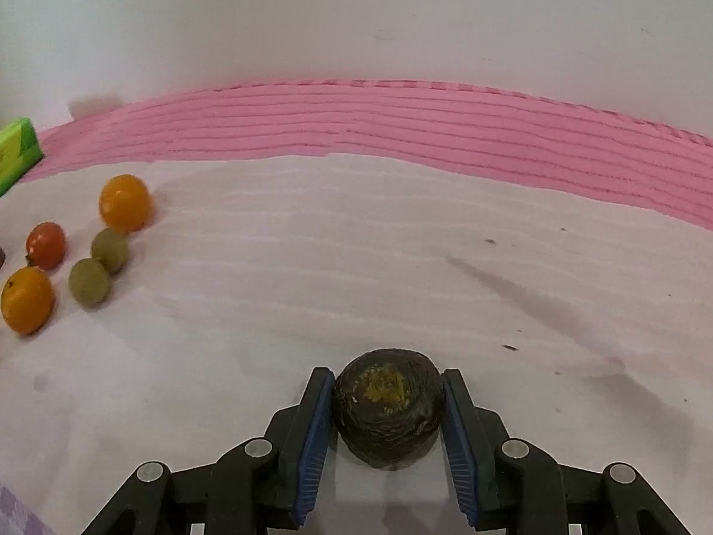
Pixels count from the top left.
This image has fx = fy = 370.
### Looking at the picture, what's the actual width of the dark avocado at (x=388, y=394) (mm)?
35 millimeters

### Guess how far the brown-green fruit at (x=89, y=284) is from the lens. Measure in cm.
14 centimeters

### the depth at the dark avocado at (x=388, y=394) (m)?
0.10 meters

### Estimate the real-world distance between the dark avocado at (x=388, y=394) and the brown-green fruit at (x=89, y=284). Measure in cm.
15 centimeters

